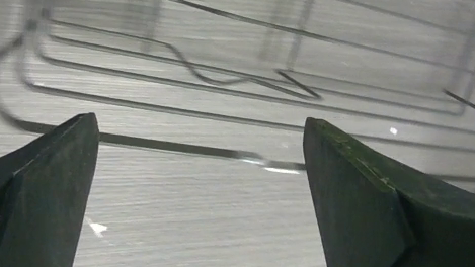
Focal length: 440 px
### L/R offset to the dish rack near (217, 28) from the tips?
11 mm right

### How deep is the dish rack relative to the fingertips, in the gripper's pointing direction?
a: 238 mm
b: 149 mm
b: 149 mm

